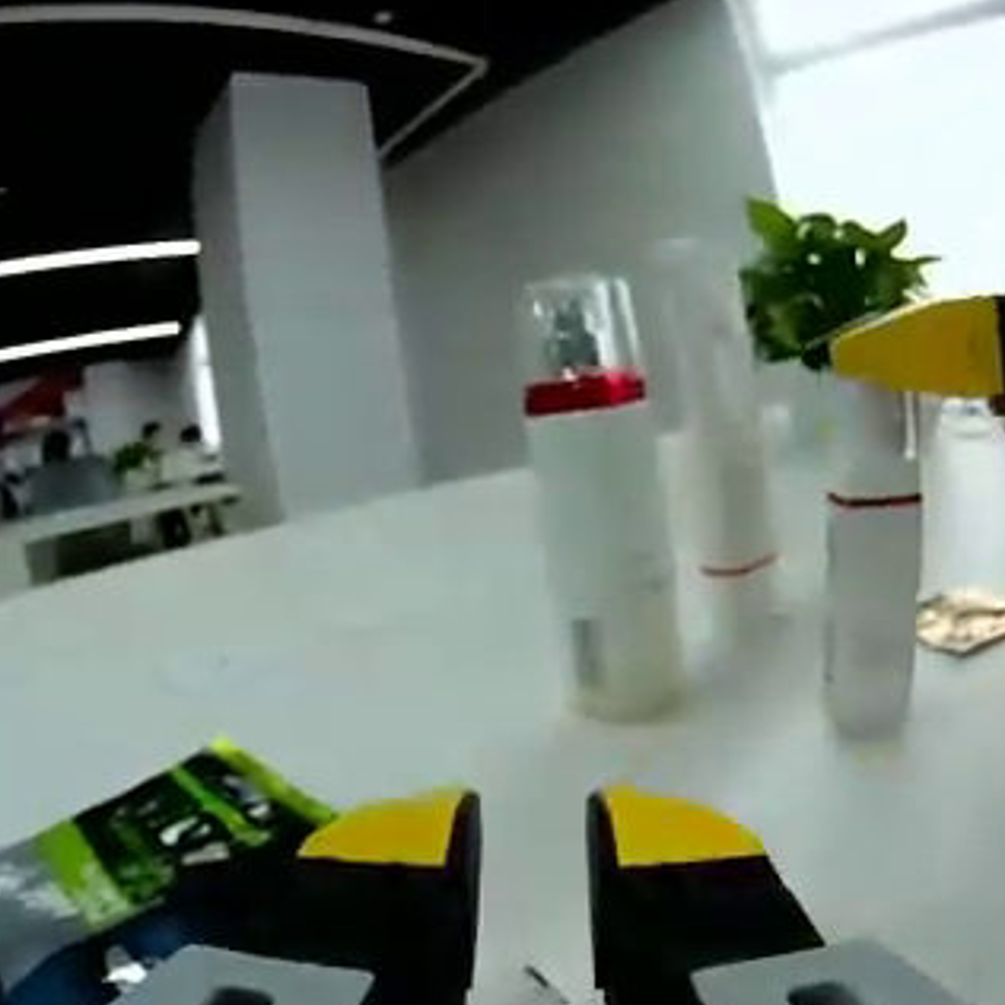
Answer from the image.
what depth is the white bottle at column 593, row 440 at
[a] 9 inches
[b] 4 inches
a
Verify: width of the white bottle at column 593, row 440 > 0.7 inches?
[a] Yes
[b] No
a
Now determine: the potted plant at column 825, row 268 or the small foil packet at column 968, row 618, which is farther from the camera?
[a] the small foil packet
[b] the potted plant
b
